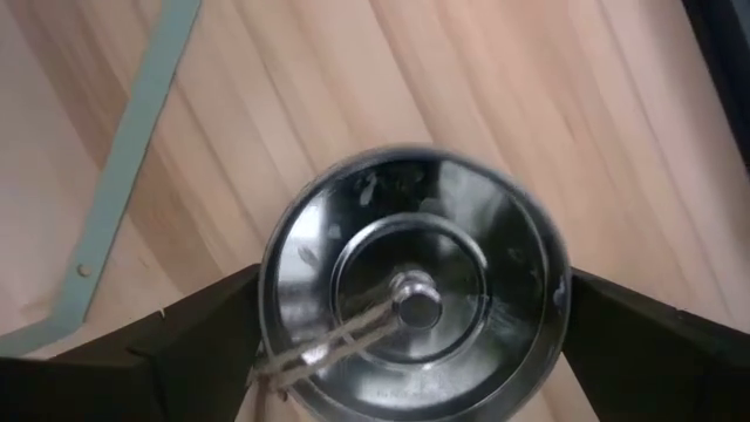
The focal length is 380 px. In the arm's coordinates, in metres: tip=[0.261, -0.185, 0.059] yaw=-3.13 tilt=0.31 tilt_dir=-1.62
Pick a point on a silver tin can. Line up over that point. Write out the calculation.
Silver tin can: at (410, 298)
Spot straight below the gripper: (409, 279)
Error right in the picture ≈ -0.002 m
Error up in the picture ≈ -0.002 m
Picture right, in the arm's axes = (cos(yaw), sin(yaw)) = (cos(-3.13), sin(-3.13)) = (-1.000, -0.012)
Picture up, in the arm's axes = (-sin(yaw), cos(yaw)) = (0.012, -1.000)
Move = error right × picture right + error up × picture up = -0.002 × (-1.000, -0.012) + (-0.002) × (0.012, -1.000) = (0.002, 0.002) m
New position = tip + move = (0.261, -0.185) + (0.002, 0.002) = (0.263, -0.183) m
Distance to move = √(0.002² + 0.002²) = 0.003 m
Already lined up (within 0.02 m)? 0.003 < 0.02, so yes
